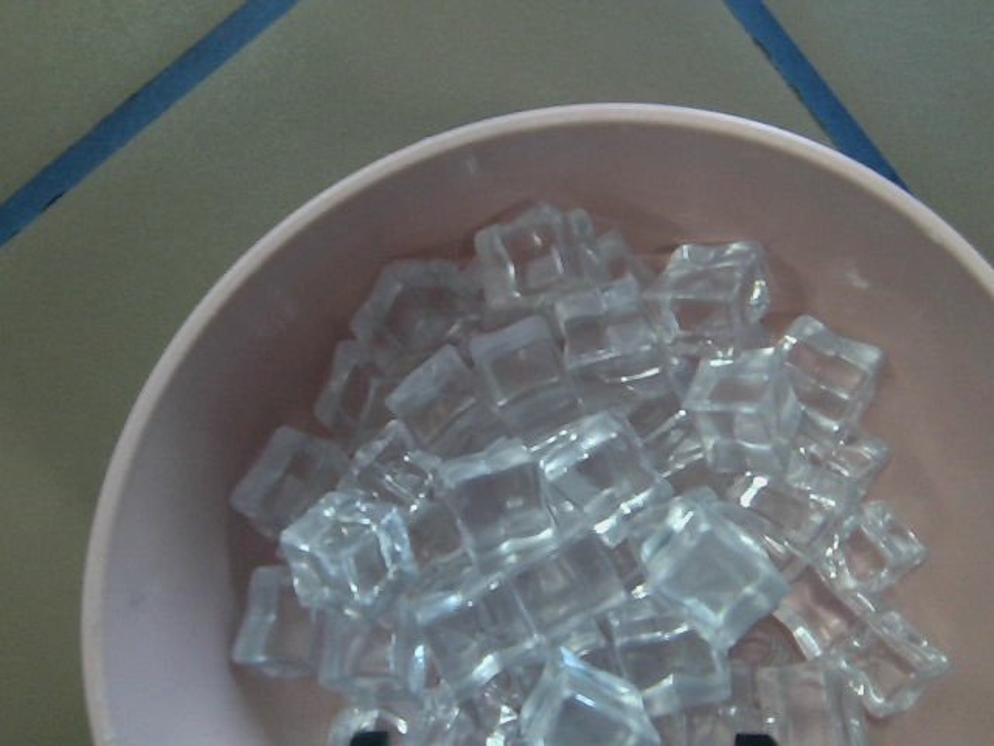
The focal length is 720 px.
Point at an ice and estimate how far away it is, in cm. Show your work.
Position in the image: (298, 465)
Edges: (256, 526), (319, 438)
Size in pixels = sqrt((319 - 256)**2 + (526 - 438)**2) = 108 px
True size ~ 2.6 cm
Distance from the camera = focal length * true size / size in pixels = 720 * 2.6 / 108 = 17.3 cm
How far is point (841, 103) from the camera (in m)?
0.233
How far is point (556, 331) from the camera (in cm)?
17.6
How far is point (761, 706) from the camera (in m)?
0.188
